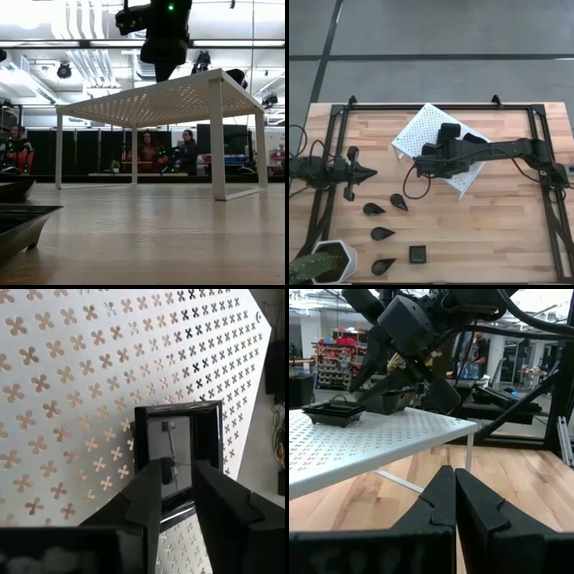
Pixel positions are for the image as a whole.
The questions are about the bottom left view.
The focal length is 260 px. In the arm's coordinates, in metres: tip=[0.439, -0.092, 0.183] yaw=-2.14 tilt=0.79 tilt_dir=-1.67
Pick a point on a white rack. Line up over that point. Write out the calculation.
White rack: pixel (24, 408)
Going straight down, the gripper lands at: (126, 463)
Gap right in the picture ~ -0.052 m
Gap up in the picture ~ 0.029 m
Picture right, in the arm's axes = (cos(yaw), sin(yaw)) = (cos(-2.14), sin(-2.14)) = (-0.539, -0.842)
Picture up, in the arm's axes = (-sin(yaw), cos(yaw)) = (0.842, -0.539)
Move = gap right * picture right + gap up * picture up = -0.052 * (-0.539, -0.842) + 0.029 * (0.842, -0.539) = (0.052, 0.028) m
Target = tip + move = (0.439, -0.092) + (0.052, 0.028) = (0.491, -0.064) m
Distance to move = sqrt(0.052**2 + 0.028**2) = 0.059 m
Lined up before the move (within 0.02 m)? 0.059 >= 0.02, so no
